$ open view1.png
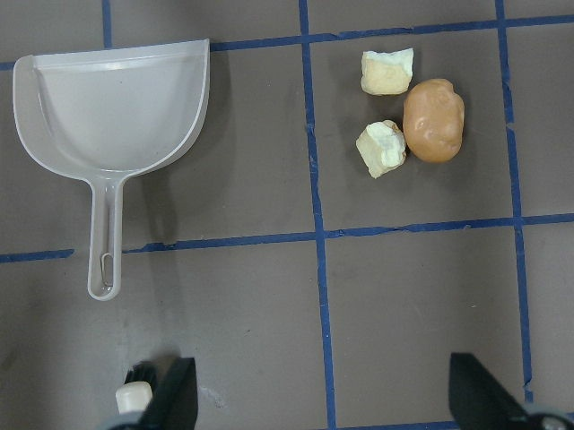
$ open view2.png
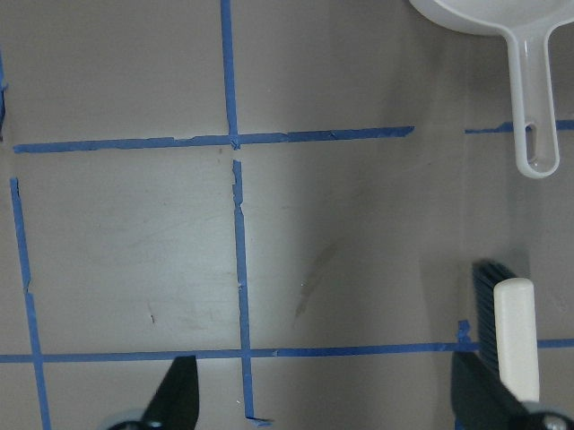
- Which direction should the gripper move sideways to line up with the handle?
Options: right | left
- right
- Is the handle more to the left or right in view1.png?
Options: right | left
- left
